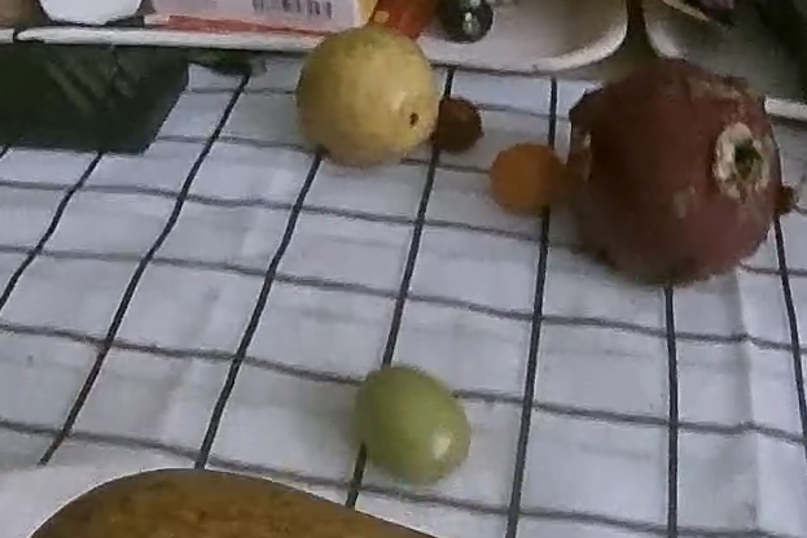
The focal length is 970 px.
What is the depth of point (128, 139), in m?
0.396
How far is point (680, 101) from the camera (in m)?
0.279
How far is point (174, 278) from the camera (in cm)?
33.9
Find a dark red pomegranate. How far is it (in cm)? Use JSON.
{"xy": [672, 183], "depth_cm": 28.0}
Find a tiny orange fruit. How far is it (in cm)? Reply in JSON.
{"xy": [530, 176], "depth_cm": 34.0}
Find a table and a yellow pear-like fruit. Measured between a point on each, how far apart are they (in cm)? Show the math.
Table: pixel (672, 364), depth ≈ 29.3 cm
Yellow pear-like fruit: pixel (368, 92), depth ≈ 34.1 cm
Difference in the image plane ≈ 13.6 cm
Depth difference = 34.1 - 29.3 = 4.8 cm
Total distance = sqrt(difference in the image plane^2 + depth difference^2) = sqrt(13.6^2 + 4.8^2) = 14.4 cm
